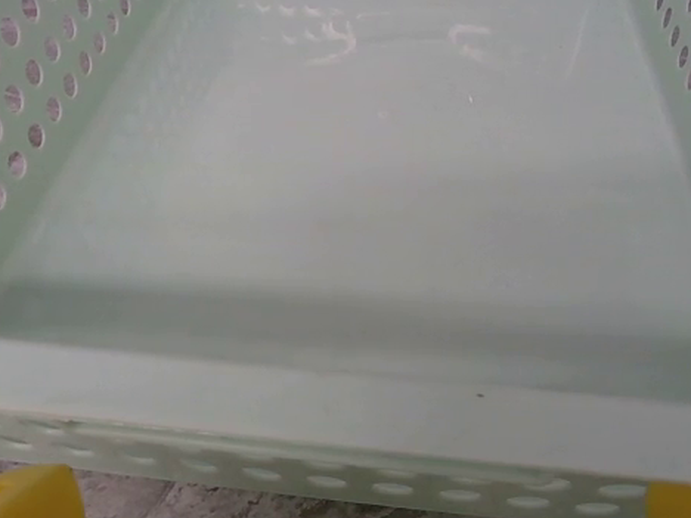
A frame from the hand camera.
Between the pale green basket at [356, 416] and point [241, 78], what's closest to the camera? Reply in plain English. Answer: Of the pale green basket at [356, 416] and point [241, 78], the shallower in depth is the pale green basket at [356, 416].
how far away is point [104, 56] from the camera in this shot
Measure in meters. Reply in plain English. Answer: Point [104, 56] sits 0.240 m from the camera.
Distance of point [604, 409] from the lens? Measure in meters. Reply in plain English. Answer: The depth of point [604, 409] is 0.081 m.
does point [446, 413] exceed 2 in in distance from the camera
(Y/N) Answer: Y
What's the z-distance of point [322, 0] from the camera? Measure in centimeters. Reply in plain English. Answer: In camera coordinates, point [322, 0] has a depth of 29.6 cm.
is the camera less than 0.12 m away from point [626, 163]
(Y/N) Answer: N
